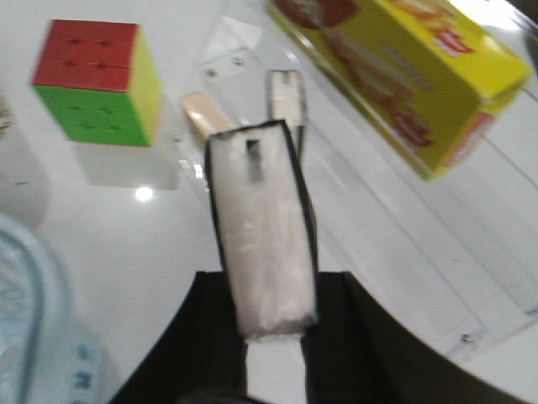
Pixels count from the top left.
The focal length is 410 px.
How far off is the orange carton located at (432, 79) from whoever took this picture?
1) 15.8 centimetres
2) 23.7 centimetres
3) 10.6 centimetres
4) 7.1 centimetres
2) 23.7 centimetres
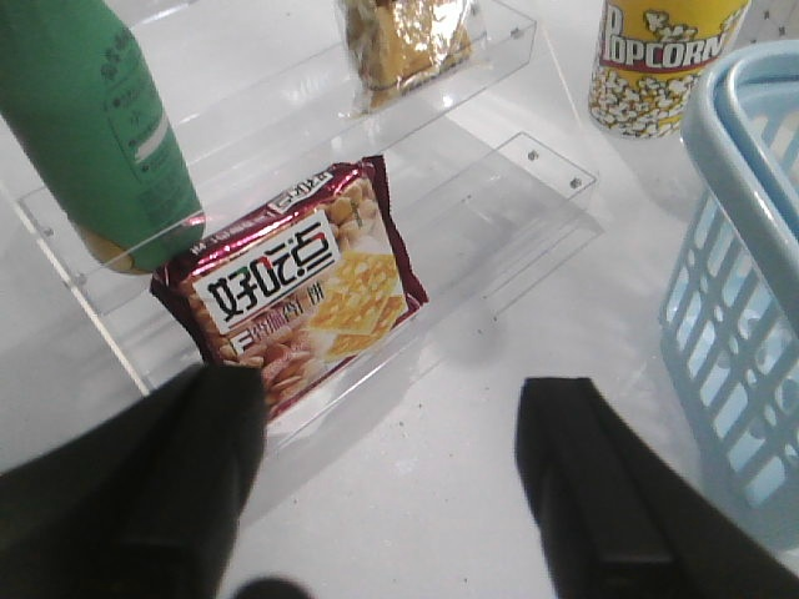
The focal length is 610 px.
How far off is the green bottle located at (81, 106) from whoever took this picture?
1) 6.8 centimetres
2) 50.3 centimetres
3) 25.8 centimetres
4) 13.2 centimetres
3) 25.8 centimetres
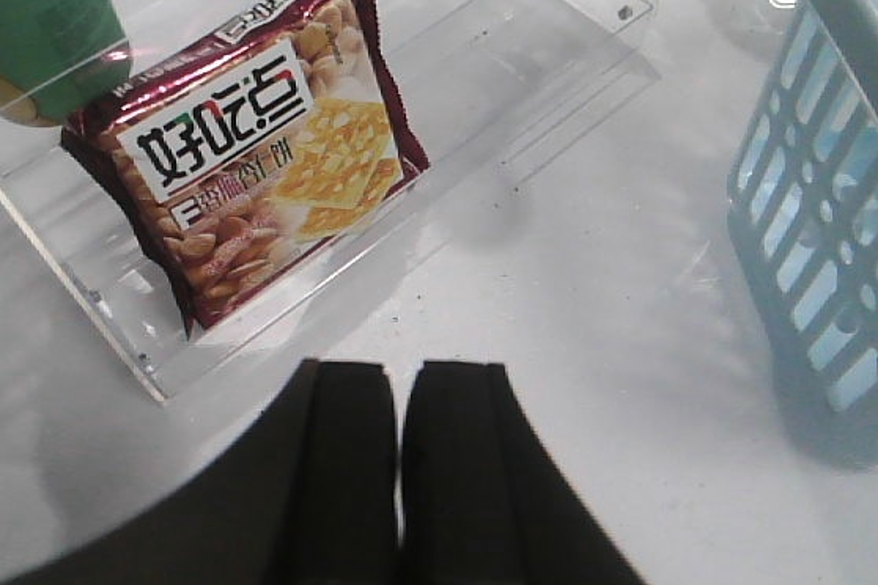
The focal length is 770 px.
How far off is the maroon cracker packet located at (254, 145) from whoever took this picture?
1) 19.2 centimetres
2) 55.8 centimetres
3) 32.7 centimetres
3) 32.7 centimetres
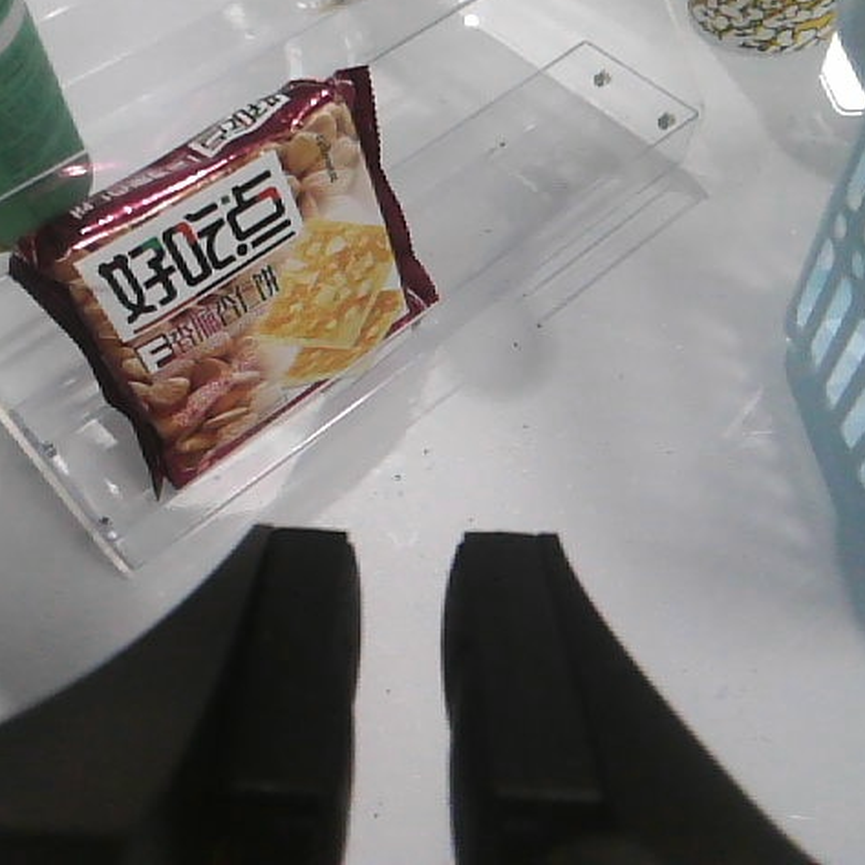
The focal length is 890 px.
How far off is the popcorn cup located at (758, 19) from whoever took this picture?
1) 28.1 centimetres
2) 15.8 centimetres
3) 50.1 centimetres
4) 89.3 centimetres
3) 50.1 centimetres
